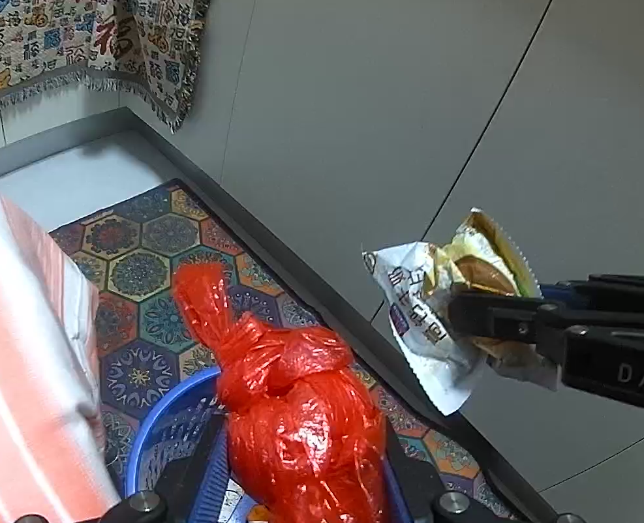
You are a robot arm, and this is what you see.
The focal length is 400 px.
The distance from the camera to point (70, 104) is 84.8 centimeters.
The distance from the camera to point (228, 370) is 12.1 centimeters.
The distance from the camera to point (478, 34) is 37.6 centimeters.
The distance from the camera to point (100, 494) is 9.9 centimeters.
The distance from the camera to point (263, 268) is 84.6 centimeters.
